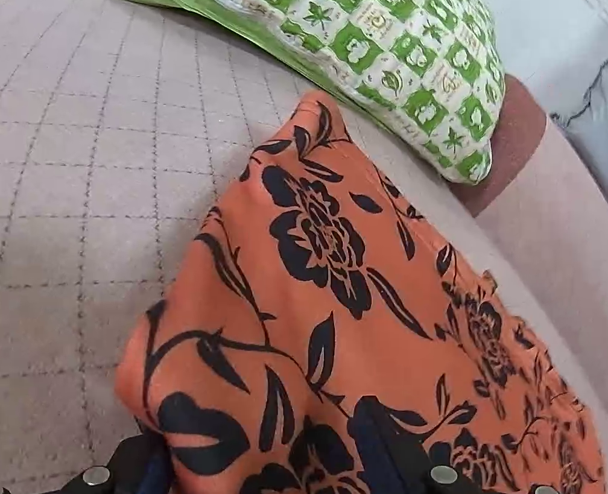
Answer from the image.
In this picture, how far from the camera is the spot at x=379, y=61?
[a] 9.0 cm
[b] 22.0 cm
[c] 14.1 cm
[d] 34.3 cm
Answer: d
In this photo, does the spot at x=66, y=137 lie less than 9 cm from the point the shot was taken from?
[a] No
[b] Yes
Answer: a
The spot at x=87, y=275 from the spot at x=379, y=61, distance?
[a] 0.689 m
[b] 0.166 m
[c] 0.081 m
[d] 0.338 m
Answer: d
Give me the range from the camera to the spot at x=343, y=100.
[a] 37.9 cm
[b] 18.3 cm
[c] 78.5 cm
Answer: a
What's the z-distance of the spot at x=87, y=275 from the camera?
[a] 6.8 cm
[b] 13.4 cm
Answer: b
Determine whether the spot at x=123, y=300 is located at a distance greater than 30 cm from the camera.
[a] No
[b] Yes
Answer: a
